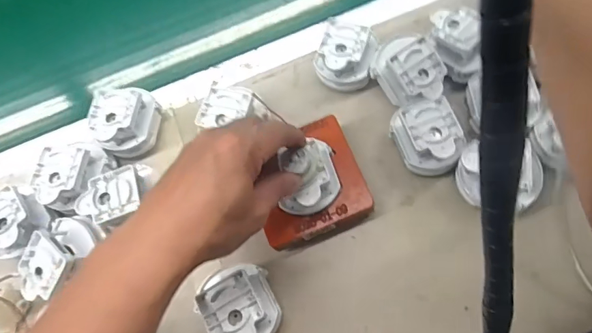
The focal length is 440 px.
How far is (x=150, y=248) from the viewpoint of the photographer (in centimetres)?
27.0

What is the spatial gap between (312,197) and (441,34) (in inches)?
7.89

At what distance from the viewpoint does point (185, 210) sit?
0.28 metres

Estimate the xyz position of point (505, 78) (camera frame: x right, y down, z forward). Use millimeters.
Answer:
(64, -27, 130)

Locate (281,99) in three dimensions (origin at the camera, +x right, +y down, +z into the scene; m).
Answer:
(-0.014, -0.071, 0.473)

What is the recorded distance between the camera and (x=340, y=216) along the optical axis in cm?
39.0

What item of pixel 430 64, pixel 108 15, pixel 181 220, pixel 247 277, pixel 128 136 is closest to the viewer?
pixel 181 220

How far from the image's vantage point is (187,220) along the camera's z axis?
0.912ft

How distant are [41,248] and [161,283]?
7.69 inches

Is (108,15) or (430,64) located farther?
(108,15)

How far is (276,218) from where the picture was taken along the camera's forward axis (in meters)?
0.40

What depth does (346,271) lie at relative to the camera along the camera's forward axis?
1.296 ft

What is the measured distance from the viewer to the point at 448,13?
416 mm

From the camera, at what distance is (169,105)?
494 mm

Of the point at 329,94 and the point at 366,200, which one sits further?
the point at 329,94

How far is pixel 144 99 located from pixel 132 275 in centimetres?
23.9

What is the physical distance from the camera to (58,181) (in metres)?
0.43

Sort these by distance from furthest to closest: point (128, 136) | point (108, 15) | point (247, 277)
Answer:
point (108, 15)
point (128, 136)
point (247, 277)

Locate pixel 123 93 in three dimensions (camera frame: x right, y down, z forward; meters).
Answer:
(-0.168, -0.073, 0.454)

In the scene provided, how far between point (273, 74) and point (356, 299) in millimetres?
253

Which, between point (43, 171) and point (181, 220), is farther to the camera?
point (43, 171)

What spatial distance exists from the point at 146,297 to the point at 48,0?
756mm

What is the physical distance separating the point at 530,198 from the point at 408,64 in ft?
0.53
